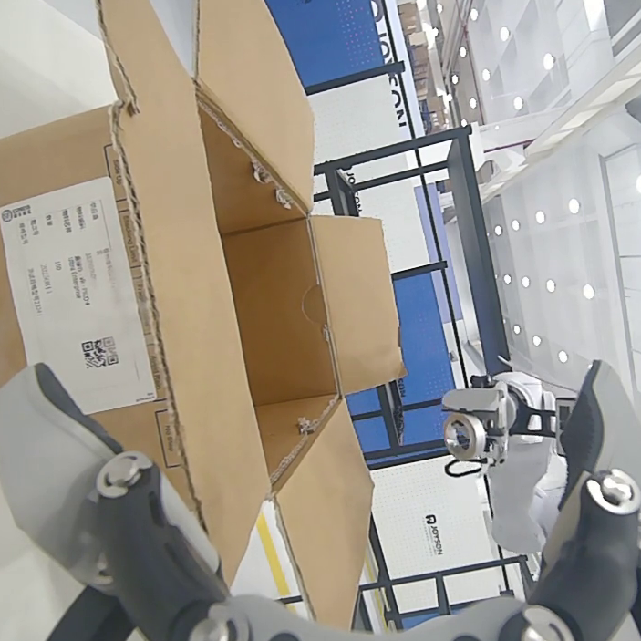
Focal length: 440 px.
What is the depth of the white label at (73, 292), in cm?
25.0
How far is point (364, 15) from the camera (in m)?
2.898
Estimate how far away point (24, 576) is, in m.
0.235
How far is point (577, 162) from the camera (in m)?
5.694
